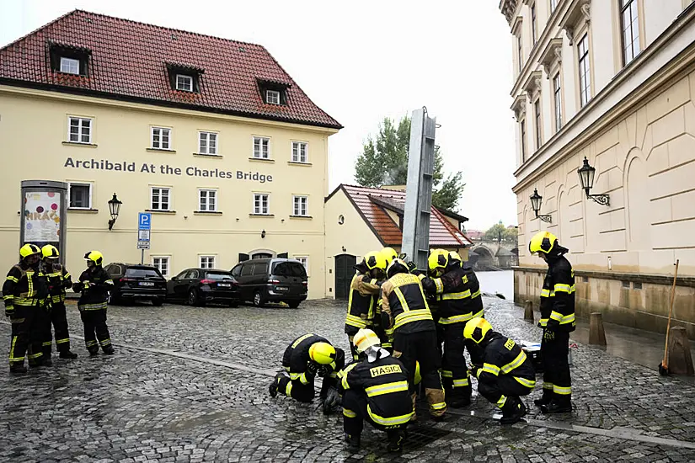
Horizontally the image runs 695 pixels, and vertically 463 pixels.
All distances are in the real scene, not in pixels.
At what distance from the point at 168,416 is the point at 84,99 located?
71.6 feet

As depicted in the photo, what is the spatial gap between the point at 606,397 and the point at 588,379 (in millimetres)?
1054

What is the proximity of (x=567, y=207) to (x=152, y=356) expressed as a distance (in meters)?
14.2

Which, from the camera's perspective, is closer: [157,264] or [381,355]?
[381,355]

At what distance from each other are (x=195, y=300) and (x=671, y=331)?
54.4 ft

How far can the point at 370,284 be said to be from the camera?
265 inches

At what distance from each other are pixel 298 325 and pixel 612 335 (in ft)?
25.4

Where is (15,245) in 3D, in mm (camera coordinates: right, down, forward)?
(-13723, 575, 22547)

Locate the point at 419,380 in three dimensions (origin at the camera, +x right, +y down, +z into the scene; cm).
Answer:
(81, 168, 612)

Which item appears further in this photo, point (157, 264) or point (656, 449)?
point (157, 264)

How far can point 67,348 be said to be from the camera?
921 centimetres

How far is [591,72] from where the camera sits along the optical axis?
1534 centimetres

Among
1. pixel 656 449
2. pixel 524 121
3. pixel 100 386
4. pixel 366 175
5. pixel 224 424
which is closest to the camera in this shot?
pixel 656 449

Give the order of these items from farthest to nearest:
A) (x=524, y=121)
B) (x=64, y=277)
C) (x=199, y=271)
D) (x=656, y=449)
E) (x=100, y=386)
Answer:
(x=524, y=121)
(x=199, y=271)
(x=64, y=277)
(x=100, y=386)
(x=656, y=449)

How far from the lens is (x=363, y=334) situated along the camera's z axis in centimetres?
535

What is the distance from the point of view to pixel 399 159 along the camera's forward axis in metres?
53.6

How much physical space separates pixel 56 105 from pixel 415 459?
24.2 meters

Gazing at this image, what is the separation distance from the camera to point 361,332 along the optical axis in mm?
5398

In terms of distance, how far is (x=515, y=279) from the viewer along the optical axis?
25.1 m

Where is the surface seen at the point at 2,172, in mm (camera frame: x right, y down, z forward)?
(-14305, -2466, 22641)

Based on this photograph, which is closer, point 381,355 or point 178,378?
point 381,355

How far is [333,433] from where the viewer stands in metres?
5.59

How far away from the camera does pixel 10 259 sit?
22406 mm
